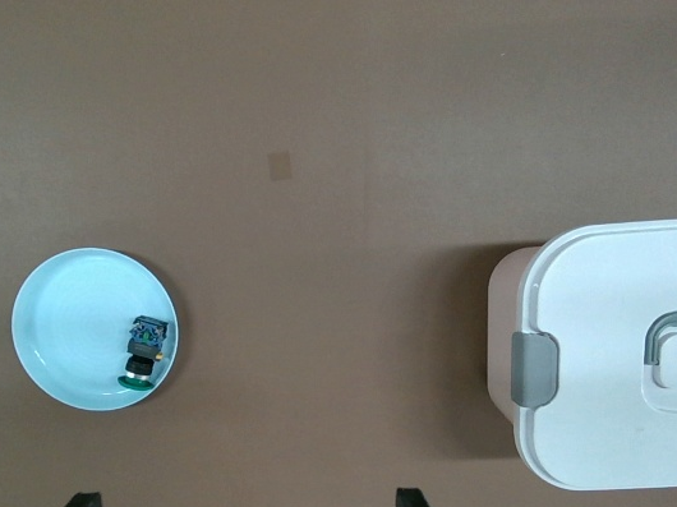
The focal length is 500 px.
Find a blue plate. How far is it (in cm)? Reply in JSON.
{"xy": [63, 332], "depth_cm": 56.8}
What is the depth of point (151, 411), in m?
0.585
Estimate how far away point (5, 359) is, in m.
0.574
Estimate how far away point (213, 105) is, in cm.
52.9
